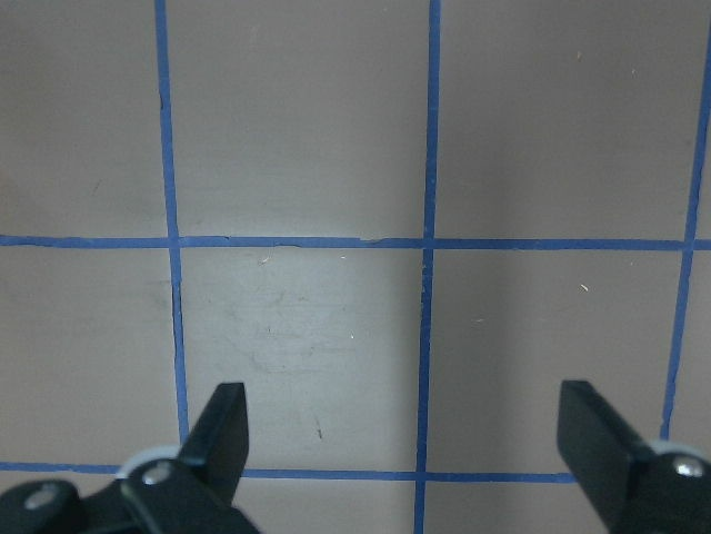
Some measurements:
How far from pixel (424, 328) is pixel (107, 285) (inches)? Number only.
12.2
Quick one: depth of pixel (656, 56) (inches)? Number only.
17.8
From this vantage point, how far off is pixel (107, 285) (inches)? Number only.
19.7
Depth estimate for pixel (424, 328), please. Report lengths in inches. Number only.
19.8
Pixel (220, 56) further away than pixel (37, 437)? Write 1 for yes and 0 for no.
0
